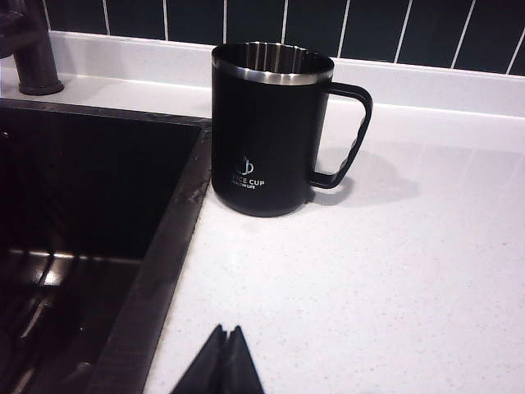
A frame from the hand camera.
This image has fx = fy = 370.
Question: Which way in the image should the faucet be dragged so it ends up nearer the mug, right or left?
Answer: right

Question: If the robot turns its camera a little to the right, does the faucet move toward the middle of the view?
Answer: no

